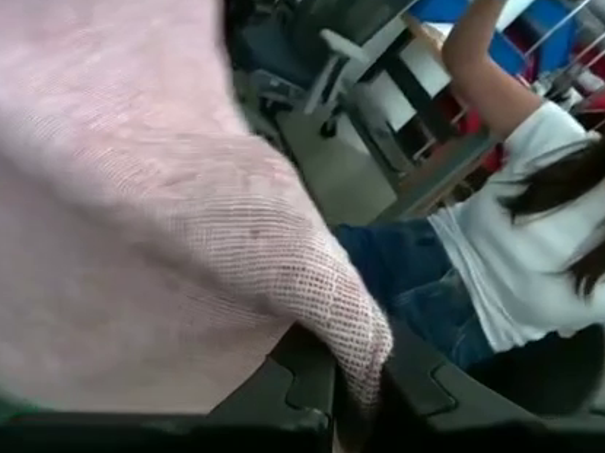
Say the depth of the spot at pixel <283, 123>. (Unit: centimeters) 300
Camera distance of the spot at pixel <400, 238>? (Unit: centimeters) 86
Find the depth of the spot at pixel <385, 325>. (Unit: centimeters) 8
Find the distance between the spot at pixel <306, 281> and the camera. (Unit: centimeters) 8
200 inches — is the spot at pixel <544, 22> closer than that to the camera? Yes
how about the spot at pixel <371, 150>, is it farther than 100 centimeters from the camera Yes
